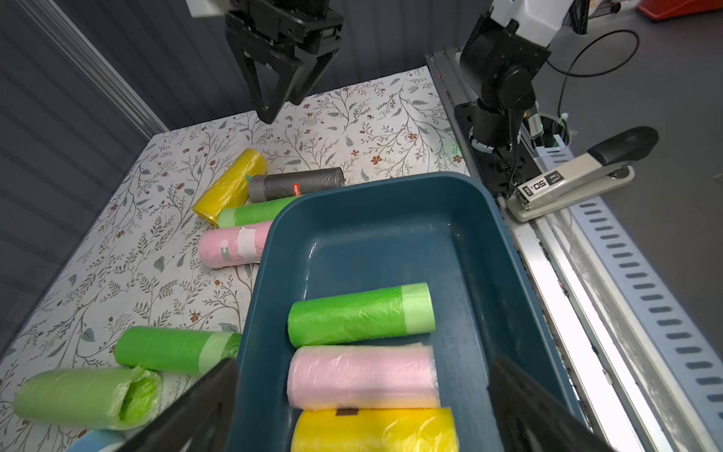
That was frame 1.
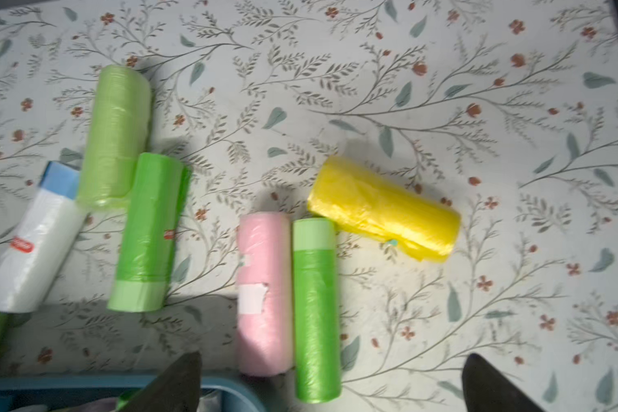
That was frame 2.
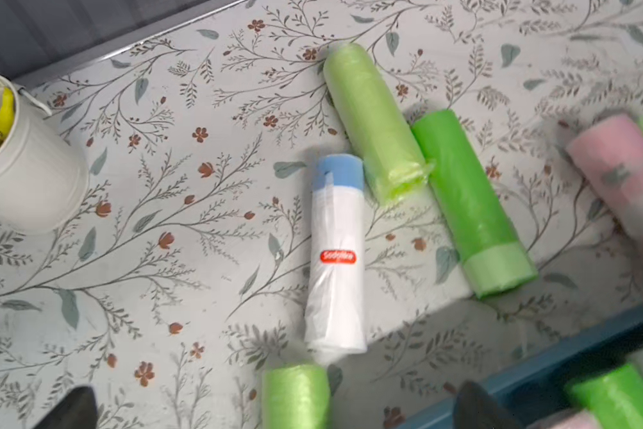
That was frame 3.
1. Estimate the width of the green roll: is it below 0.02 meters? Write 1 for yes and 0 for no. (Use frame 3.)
0
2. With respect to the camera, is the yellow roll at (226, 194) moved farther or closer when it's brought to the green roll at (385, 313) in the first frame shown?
Closer.
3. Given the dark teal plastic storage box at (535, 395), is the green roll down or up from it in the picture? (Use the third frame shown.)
Up.
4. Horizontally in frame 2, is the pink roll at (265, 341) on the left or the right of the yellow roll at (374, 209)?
Left.
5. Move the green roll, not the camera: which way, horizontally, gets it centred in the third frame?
Left.
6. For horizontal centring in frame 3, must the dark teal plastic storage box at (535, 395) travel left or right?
Left.
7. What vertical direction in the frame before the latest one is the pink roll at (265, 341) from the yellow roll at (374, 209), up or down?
Down.
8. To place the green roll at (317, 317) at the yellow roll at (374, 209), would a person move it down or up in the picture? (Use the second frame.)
Up.
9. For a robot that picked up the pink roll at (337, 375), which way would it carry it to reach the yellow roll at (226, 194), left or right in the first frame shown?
Left.
